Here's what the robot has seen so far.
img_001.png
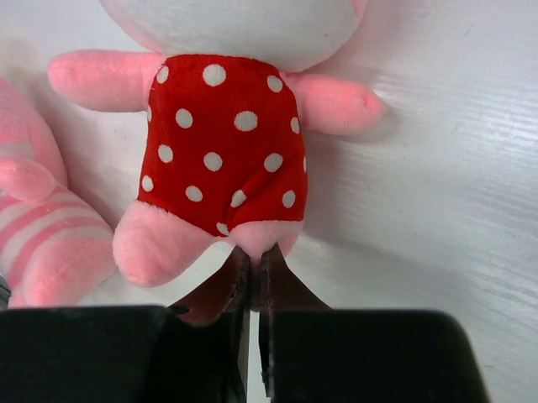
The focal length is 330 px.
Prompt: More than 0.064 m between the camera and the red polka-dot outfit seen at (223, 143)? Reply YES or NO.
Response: YES

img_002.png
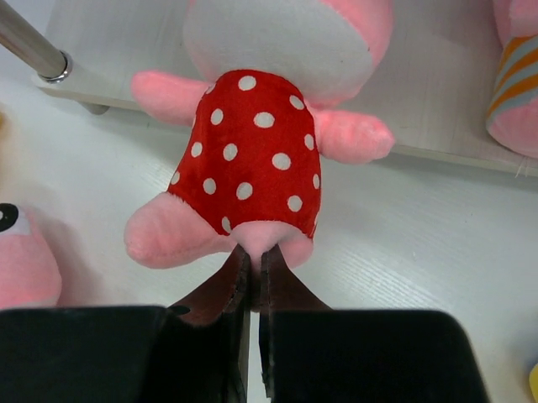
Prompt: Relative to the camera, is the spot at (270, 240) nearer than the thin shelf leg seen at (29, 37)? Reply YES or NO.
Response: YES

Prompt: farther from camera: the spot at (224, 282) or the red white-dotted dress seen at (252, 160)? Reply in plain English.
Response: Farther: the red white-dotted dress seen at (252, 160)

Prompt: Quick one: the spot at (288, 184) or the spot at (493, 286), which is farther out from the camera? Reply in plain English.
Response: I'd go with the spot at (493, 286).

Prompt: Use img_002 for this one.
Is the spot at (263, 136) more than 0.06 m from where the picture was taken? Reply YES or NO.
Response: YES

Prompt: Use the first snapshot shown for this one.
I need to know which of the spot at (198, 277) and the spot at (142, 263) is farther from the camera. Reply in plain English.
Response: The spot at (198, 277).

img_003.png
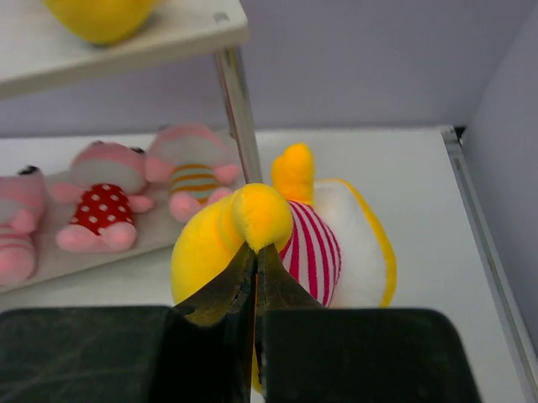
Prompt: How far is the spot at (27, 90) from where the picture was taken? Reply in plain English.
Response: 0.26 m, roughly.

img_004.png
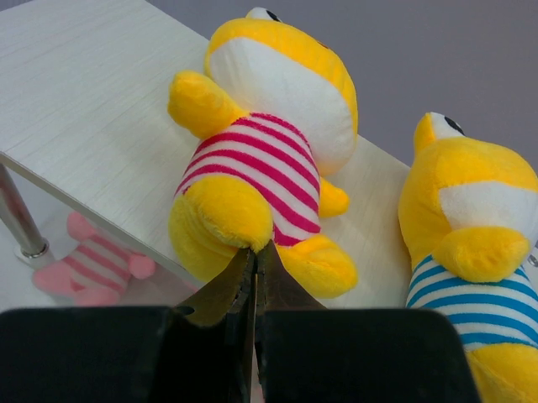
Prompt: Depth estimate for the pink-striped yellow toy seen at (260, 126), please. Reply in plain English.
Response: Maybe 0.17 m.

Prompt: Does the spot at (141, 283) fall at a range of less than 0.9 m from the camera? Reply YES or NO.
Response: YES

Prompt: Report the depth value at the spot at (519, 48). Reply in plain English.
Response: It's about 0.30 m away.

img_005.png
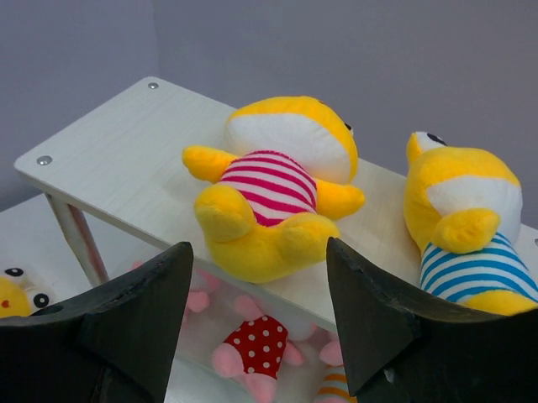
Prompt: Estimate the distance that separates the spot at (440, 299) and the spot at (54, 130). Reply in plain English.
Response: Roughly 0.77 m.

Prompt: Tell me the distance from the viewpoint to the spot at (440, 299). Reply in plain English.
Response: That's 0.08 m.

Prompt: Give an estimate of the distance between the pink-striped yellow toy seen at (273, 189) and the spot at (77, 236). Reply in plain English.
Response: Looks like 0.26 m.

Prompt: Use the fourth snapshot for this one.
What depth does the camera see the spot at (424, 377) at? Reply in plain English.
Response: Approximately 0.03 m.

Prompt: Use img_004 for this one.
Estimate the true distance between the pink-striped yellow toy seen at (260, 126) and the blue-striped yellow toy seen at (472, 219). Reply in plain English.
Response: Straight line: 0.13 m.

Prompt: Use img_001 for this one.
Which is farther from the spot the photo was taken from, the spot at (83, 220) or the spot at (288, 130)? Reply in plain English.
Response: The spot at (83, 220) is deeper.

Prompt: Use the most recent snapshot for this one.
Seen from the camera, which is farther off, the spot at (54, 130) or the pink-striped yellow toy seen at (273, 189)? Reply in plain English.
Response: I think the spot at (54, 130).

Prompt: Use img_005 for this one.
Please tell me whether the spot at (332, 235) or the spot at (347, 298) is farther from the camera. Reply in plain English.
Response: The spot at (332, 235).

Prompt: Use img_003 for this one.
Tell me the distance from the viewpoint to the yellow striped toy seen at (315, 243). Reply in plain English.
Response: Around 0.16 m.

